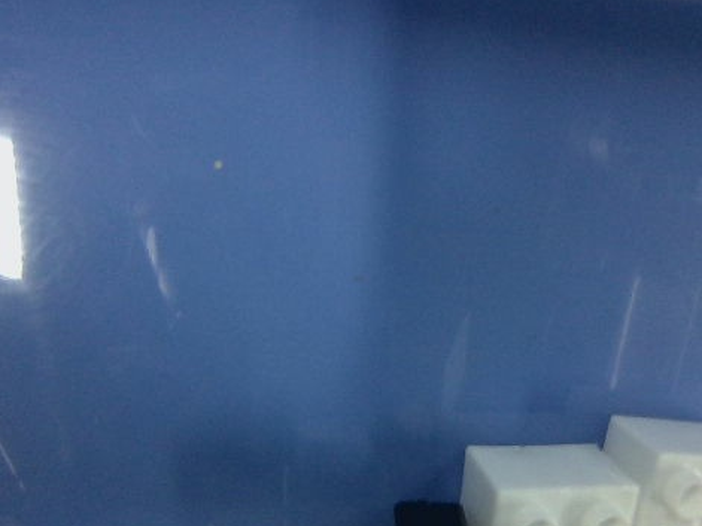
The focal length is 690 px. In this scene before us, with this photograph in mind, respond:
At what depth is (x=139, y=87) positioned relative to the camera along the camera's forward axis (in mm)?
129

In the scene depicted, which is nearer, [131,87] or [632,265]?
[131,87]

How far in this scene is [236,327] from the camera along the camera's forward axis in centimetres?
14.1

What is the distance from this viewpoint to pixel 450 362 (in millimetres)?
150

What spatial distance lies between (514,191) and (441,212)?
1.6cm

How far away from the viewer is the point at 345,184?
0.139 meters

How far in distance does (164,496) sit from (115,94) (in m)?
0.082

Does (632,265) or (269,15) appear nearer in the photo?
(269,15)

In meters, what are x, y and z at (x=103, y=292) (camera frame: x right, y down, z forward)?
(-0.048, 0.006, 0.135)

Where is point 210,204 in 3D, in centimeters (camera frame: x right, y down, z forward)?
(-2.7, -1.1, 13.5)

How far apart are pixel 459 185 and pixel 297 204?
0.034m

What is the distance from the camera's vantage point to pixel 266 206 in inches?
5.39

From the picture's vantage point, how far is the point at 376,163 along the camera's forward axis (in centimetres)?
13.9

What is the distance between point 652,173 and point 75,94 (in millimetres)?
117

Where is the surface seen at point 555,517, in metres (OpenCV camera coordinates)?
(0.042, 0.053, 0.139)

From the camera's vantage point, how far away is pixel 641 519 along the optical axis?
5.63 inches

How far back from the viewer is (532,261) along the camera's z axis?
5.85 inches

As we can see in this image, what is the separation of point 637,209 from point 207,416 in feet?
0.336

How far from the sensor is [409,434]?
15.2cm

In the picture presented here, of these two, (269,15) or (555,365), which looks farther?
(555,365)
